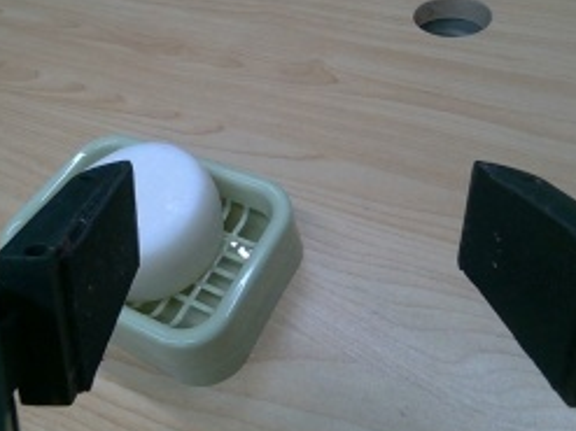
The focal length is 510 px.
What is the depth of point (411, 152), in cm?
26.7
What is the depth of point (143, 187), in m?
0.207
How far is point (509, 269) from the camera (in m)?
0.085
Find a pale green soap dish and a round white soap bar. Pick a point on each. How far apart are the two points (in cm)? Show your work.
Pale green soap dish: pixel (192, 331), depth: about 18.3 cm
Round white soap bar: pixel (178, 201), depth: about 20.0 cm
Difference across the image: about 4.7 cm
Depth difference = 20.0 - 18.3 = 1.7 cm
Total distance = sqrt(difference across the image^2 + depth difference^2) = sqrt(4.7^2 + 1.7^2) = 5.0 cm
